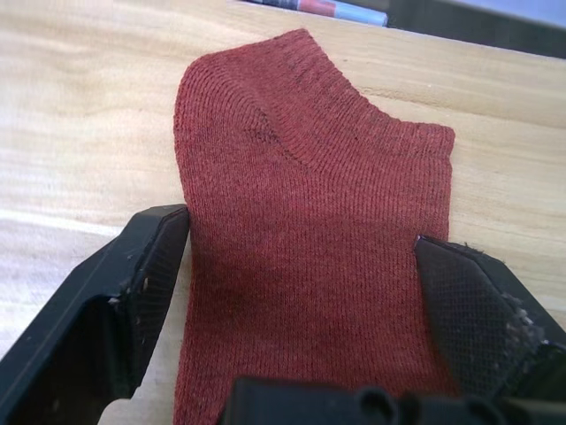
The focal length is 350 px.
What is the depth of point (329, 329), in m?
0.096
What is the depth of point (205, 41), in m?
0.125
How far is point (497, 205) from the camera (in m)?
0.118
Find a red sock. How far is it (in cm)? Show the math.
Location: (313, 189)
Endpoints: (191, 227), (447, 227)
Apparent span = 447 − 191 = 256 px
True span ≈ 7.9 cm
Distance = focal length × true span / apparent span = 350 × 7.9 / 256 = 10.8 cm
